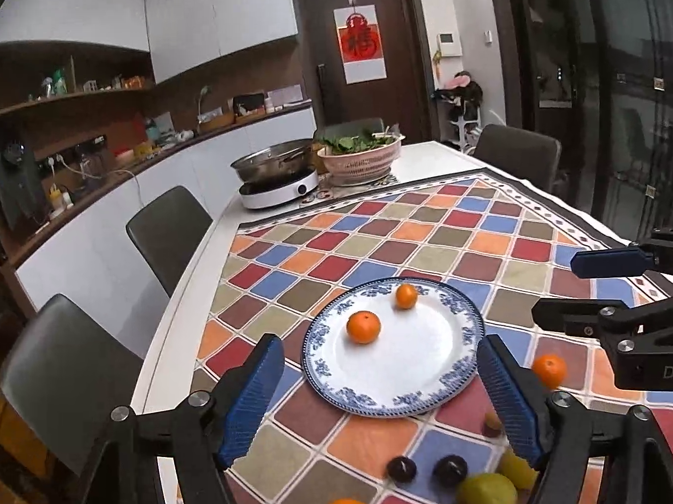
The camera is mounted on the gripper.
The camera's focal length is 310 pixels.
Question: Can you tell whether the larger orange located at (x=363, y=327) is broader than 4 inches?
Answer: no

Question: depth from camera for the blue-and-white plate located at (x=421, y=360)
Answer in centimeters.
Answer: 32.3 centimeters

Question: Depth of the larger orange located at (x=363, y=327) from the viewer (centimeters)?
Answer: 34.4 centimeters

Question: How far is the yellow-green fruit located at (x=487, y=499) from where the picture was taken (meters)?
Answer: 0.153 meters

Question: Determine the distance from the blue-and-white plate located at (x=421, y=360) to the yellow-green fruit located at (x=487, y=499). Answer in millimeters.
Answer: 181 millimeters

